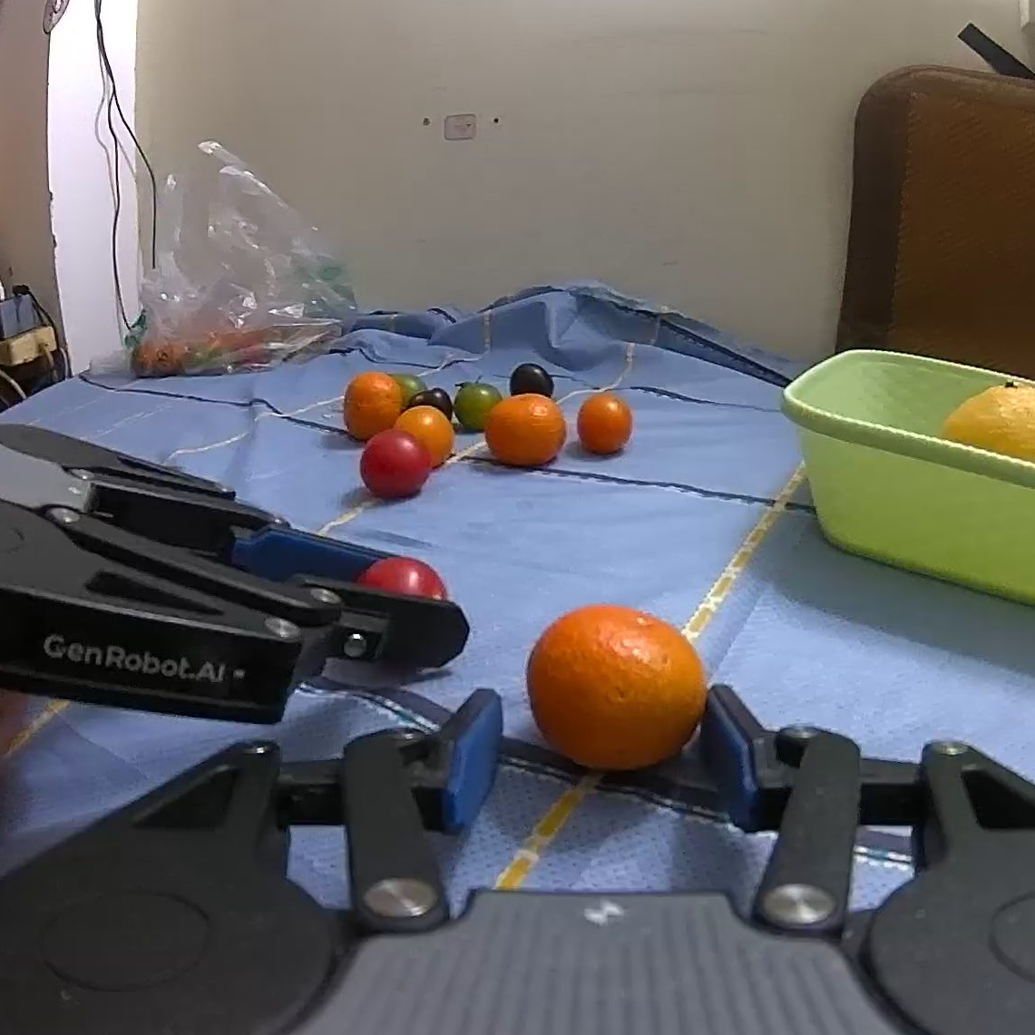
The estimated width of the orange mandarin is 40 mm.
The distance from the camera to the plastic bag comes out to 544 mm.
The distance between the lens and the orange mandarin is 139 mm.
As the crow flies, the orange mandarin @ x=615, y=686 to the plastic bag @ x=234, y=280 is 607 mm.
